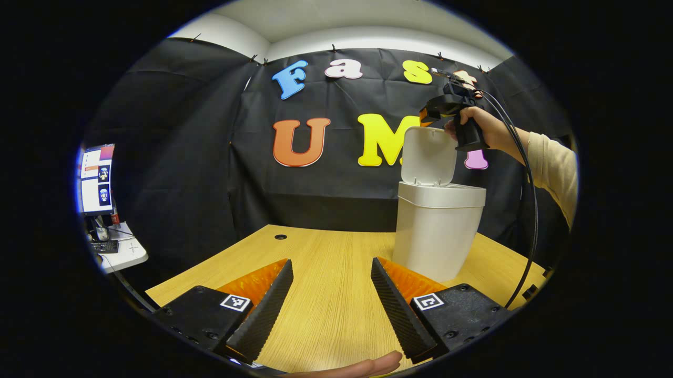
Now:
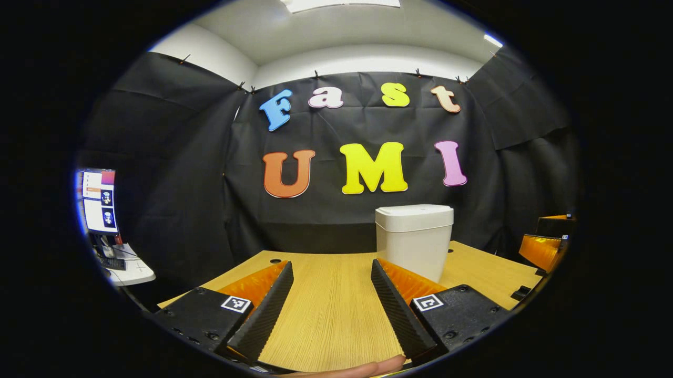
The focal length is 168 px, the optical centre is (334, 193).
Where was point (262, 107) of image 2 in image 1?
[274, 77]
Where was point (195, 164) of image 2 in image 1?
[200, 133]
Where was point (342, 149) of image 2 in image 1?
[360, 118]
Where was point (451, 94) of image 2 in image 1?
[474, 80]
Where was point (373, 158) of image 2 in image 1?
[393, 130]
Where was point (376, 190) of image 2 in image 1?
[394, 164]
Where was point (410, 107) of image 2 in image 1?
[432, 85]
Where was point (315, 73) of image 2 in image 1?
[332, 47]
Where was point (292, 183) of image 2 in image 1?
[303, 151]
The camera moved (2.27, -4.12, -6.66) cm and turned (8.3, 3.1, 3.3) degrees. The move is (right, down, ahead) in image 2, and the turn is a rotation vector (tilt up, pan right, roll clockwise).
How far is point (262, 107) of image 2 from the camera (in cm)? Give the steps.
Same point in image 1: (274, 77)
Lens distortion: too large to triangulate
Depth ≈ 96.1 cm
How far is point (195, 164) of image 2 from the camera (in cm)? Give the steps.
Same point in image 1: (200, 133)
Lens distortion: too large to triangulate
Depth ≈ 65.4 cm
